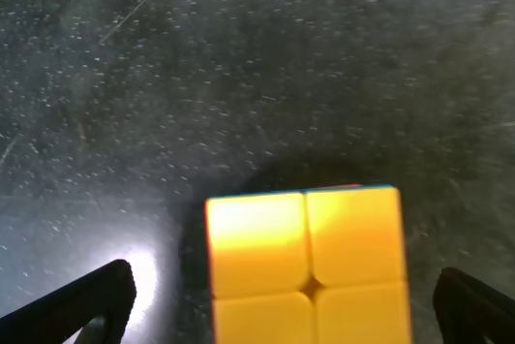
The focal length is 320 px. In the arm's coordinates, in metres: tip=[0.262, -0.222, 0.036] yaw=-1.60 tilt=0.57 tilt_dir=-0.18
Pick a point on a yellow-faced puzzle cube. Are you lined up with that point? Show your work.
Yellow-faced puzzle cube: pixel (306, 257)
Spot straight below the gripper: (285, 270)
Error right in the picture ≈ 0.004 m
Error up in the picture ≈ 0.006 m
Picture right, in the arm's axes = (cos(yaw), sin(yaw)) = (cos(-1.60), sin(-1.60)) = (-0.029, -1.000)
Picture up, in the arm's axes = (-sin(yaw), cos(yaw)) = (1.000, -0.029)
Move = error right · picture right + error up · picture up = 0.004 · (-0.029, -1.000) + 0.006 · (1.000, -0.029) = (0.006, -0.004) m
Goal = tip + move = (0.262, -0.222) + (0.006, -0.004) = (0.268, -0.226) m
Distance to move = √(0.006² + (-0.004)²) = 0.007 m
Lined up (within 0.02 m)? 0.007 < 0.02, so yes
